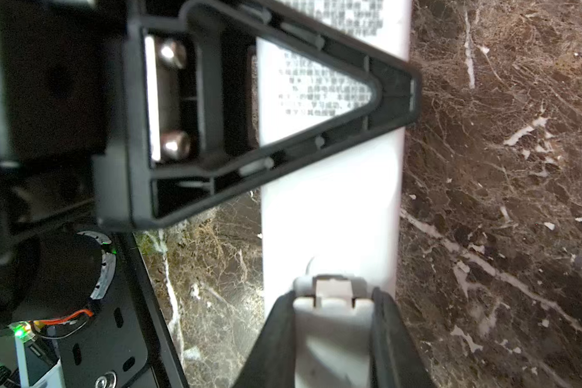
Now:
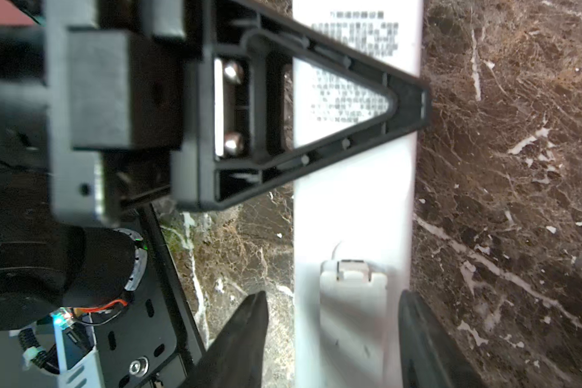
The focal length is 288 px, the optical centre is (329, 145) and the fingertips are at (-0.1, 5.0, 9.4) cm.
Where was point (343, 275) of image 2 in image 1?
[321, 303]
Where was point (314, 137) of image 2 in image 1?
[283, 134]
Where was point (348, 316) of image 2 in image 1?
[326, 342]
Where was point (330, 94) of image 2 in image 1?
[301, 81]
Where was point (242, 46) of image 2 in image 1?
[182, 19]
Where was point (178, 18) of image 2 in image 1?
out of view
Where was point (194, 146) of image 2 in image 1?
[122, 150]
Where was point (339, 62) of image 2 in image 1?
[311, 42]
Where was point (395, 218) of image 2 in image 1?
[379, 226]
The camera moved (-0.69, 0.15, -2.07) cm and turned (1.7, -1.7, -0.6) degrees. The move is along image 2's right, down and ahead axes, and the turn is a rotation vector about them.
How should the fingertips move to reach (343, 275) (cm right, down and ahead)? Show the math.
Match in image 1: (321, 303)
Lens distortion: small
Corrected for the turn = (321, 303) rotated by (-1.7, 1.7, 0.6) degrees = (328, 314)
Shift in y = 314 - 275 = 39 px
Pixels from centre = 314 - 145 = 169 px
Depth = (focal length * move down - pixels from centre * move ahead) / shift = (288 * 0.15 - 169 * (-2.07)) / 39 = (43.2 - (-349.83)) / 39 = 393.03 / 39 = 10.1 cm
Right of the camera: about 0.5 cm
Down from the camera: about 4.3 cm
Offset = (right, down, depth) - fingertips = (0.5, 4.3, 10.1) - (-0.1, 5.0, 9.4) = (0.6, -0.7, 0.7) cm
Between the fingers? maybe
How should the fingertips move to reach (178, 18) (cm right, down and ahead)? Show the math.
Match in image 1: out of view, so can't triangulate
Depth: about 7.8 cm
Right of the camera: about -4.1 cm
Down from the camera: about -3.2 cm
Offset = (right, down, depth) - fingertips = (-4.1, -3.2, 7.8) - (-0.1, 5.0, 9.4) = (-4.0, -8.2, -1.6) cm
Between the fingers? no
